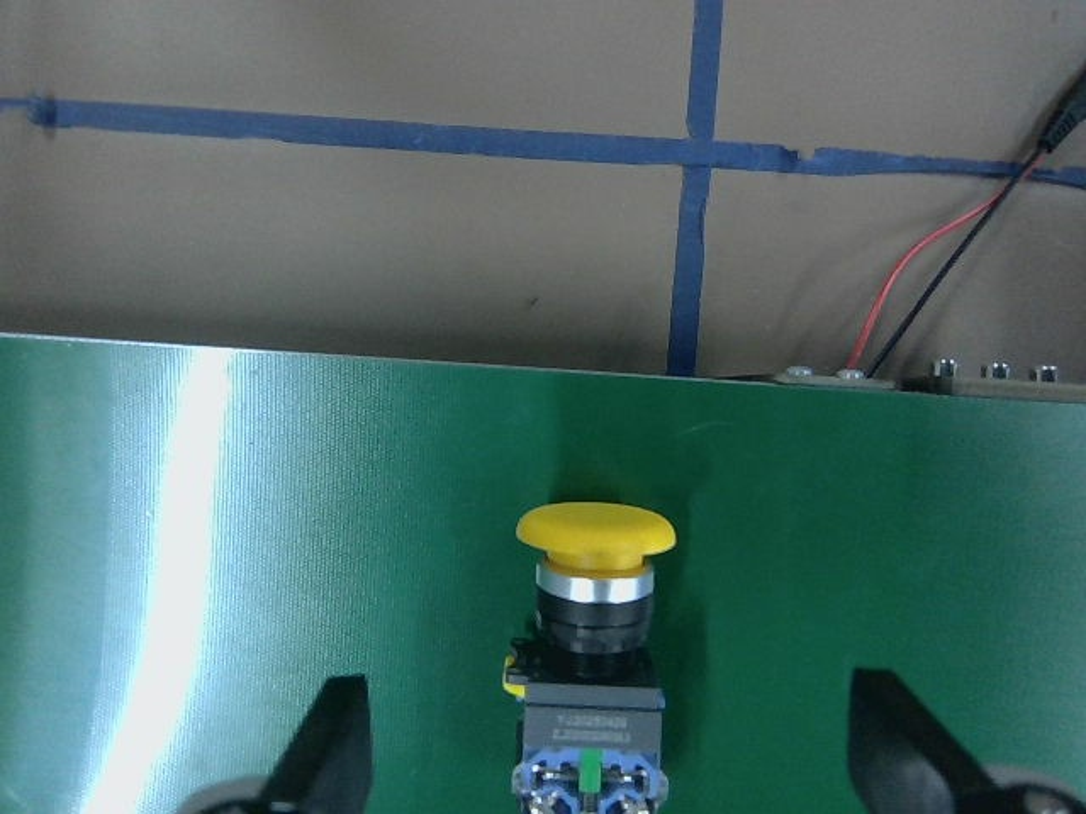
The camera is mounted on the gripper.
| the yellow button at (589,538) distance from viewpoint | 19.4 centimeters |
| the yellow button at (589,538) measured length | 3.9 centimeters |
